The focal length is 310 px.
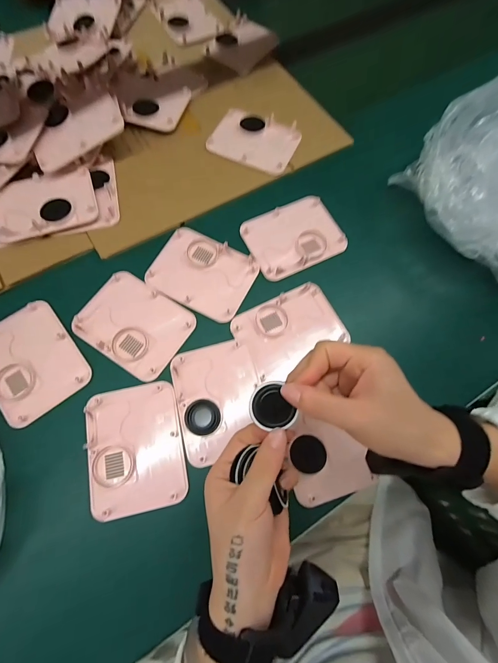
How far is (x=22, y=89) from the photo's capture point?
0.448 meters

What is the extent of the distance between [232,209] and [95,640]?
0.719 meters

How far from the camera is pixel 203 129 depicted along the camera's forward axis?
1.546ft

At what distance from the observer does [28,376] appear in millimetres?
347

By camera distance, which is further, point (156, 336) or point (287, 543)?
point (156, 336)

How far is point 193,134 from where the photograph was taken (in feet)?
1.537

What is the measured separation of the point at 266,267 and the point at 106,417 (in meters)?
0.261

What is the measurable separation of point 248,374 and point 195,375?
62mm

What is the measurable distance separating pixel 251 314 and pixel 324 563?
335 mm

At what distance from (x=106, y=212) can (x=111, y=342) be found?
7.08 inches

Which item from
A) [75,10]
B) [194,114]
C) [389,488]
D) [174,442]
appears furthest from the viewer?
[75,10]

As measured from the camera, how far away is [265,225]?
42.1 cm

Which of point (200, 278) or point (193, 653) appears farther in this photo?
point (200, 278)

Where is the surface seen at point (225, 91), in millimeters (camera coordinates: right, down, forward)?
(-39, -398, 509)

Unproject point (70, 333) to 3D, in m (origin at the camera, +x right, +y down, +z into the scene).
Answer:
(-0.211, 0.002, 0.365)

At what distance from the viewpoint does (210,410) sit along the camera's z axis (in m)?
0.341

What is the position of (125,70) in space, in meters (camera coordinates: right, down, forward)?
(-0.198, -0.419, 0.493)

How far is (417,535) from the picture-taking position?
1.274ft

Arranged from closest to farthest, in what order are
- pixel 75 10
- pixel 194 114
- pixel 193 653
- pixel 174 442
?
pixel 193 653 < pixel 174 442 < pixel 194 114 < pixel 75 10

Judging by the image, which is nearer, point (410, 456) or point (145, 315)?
point (410, 456)

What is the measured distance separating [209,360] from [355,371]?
0.183 m

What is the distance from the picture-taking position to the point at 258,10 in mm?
699

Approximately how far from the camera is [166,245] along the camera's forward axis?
0.405 m
